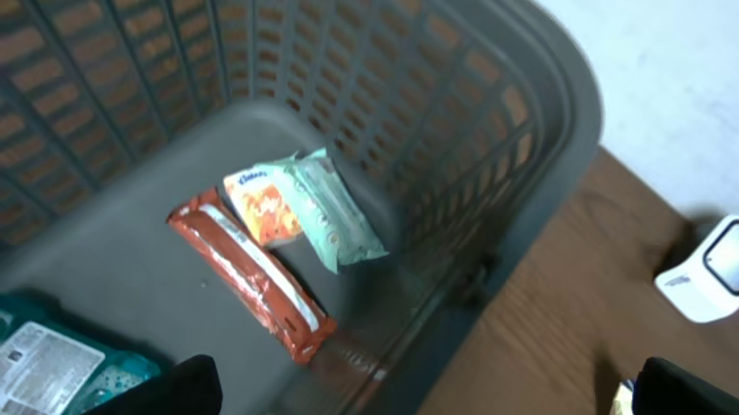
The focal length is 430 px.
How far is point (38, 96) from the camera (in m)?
0.261
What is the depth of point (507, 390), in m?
0.457
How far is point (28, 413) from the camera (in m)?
0.270
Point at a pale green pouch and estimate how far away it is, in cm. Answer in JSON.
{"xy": [310, 203], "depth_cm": 39.1}
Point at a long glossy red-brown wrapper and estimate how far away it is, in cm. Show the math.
Pixel: (250, 276)
Endpoints: (235, 291), (273, 256)
Size in pixels = √((273 − 235)² + (291 − 256)²) = 52 px
Physical size ≈ 4.3 cm
Depth = focal length × physical size / size in pixels = 430 × 4.3 / 52 = 35.6 cm
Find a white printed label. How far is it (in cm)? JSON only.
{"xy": [40, 361], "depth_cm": 28.3}
